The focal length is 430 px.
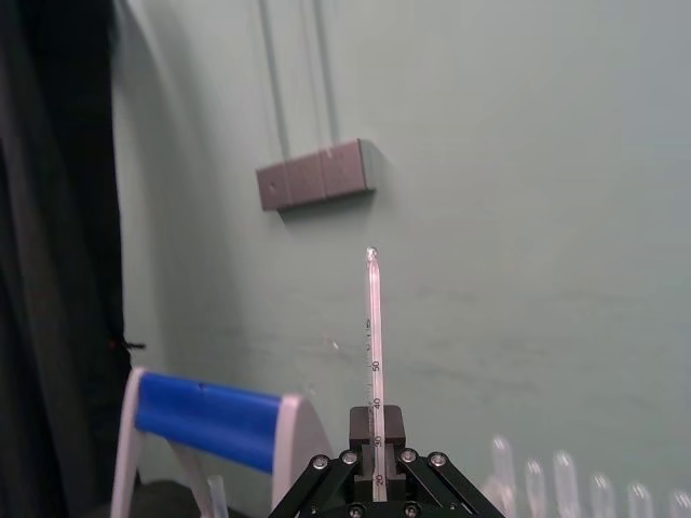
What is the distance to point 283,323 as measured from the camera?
941mm

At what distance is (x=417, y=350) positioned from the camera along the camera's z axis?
740mm

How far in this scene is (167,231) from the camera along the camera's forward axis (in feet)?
3.83

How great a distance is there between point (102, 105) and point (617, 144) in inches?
47.26

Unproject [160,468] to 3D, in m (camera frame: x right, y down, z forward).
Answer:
(-0.585, 0.629, 1.303)

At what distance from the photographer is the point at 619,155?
0.52 m

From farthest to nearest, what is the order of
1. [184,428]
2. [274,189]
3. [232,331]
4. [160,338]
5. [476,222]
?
[160,338]
[232,331]
[274,189]
[476,222]
[184,428]

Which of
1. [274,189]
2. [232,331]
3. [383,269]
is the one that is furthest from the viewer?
[232,331]

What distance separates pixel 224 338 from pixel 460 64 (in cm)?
82.2

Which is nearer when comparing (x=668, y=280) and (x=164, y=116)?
(x=668, y=280)

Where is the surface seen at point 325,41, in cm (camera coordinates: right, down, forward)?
(-4.3, -40.4, 76.0)

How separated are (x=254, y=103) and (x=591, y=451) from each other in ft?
2.84

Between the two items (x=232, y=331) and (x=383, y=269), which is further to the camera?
(x=232, y=331)

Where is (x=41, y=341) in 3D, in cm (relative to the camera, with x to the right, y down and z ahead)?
(-59.7, 14.7, 81.5)

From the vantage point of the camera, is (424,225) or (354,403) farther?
(354,403)

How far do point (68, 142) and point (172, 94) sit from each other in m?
0.29

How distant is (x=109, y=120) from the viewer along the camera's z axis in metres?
1.14

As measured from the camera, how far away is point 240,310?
1.03m

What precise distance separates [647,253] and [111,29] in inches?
53.85

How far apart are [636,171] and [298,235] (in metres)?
0.58

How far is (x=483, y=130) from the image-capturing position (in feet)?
2.03

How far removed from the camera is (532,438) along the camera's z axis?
2.090 ft

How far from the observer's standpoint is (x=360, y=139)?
714 mm
